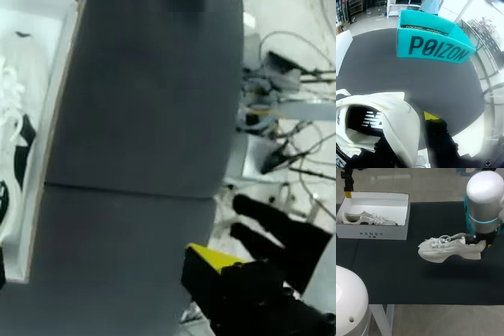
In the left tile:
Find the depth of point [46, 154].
About 10.4 inches.
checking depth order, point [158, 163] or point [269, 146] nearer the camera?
Point [158, 163].
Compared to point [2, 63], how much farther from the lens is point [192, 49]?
About 8.5 inches.
